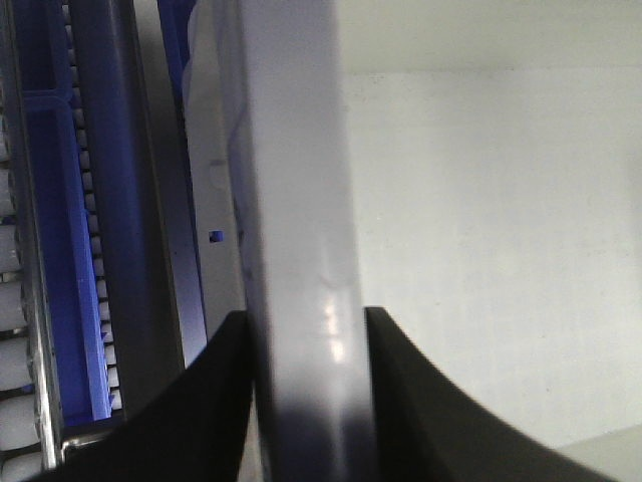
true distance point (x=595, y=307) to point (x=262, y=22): 350 mm
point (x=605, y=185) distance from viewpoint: 361 mm
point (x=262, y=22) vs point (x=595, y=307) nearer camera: Point (x=262, y=22)
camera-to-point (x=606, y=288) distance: 355 mm
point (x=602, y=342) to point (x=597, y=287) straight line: 38 mm
